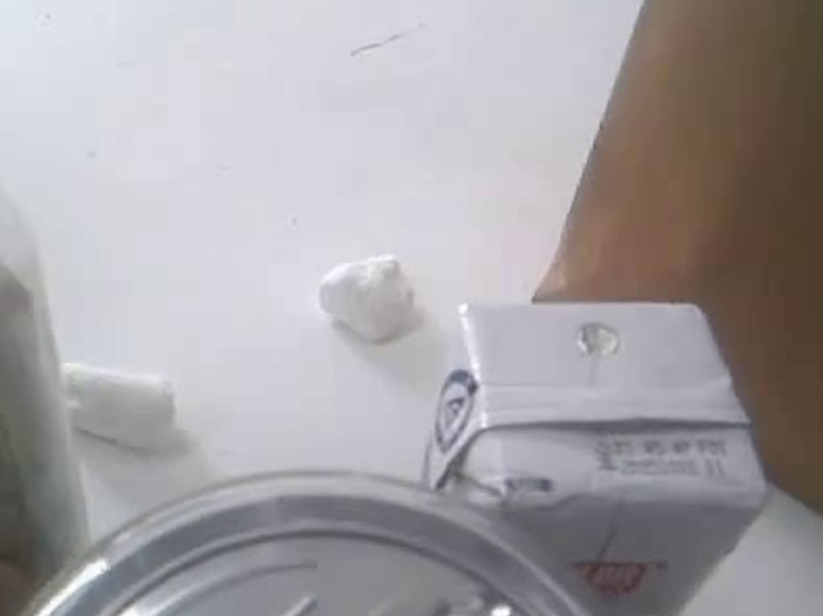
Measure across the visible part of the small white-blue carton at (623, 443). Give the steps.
True span ≈ 5.6 cm
Opposite edges: (461, 316), (740, 535)
Span in the image = √((740 - 461)² + (535 - 316)²) = 355 px
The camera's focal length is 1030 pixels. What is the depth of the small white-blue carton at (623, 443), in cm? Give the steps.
Depth = focal length × true span / span in the image = 1030 × 5.6 / 355 = 16.2 cm
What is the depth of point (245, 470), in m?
0.274
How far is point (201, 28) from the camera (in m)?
0.415
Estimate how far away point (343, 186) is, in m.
0.355
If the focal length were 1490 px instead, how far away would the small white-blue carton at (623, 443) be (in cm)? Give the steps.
Depth = focal length × true span / span in the image = 1490 × 5.6 / 355 = 23.5 cm
